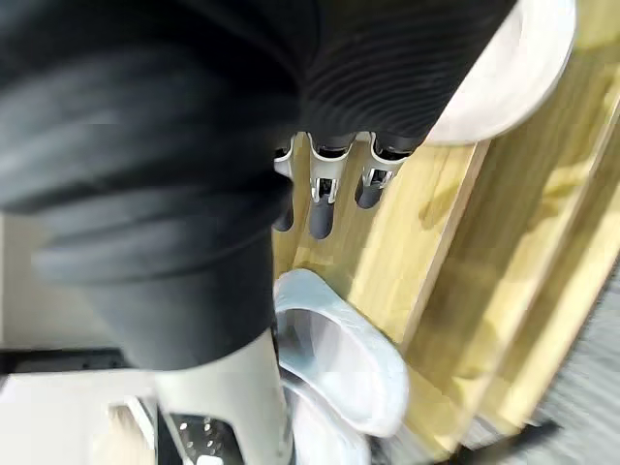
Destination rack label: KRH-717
Question: For this image, is the surface at (x=230, y=284) less than 2.8 centimetres away from the camera? Yes or no?
Answer: no

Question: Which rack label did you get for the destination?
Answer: KRH-717

Question: How far is the grey slipper @ (x=339, y=358) from where the picture was taken in cm?
Answer: 29.6

Question: How far is the grey slipper @ (x=339, y=358) located from the surface at (x=317, y=286) in cm?
Answer: 8.8

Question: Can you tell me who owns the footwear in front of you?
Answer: No, I can't tell from the photo.

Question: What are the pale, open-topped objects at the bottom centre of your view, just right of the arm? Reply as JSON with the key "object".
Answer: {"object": "pale blue-grey slippers"}

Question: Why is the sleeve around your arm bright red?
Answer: It isn't red; it's black.

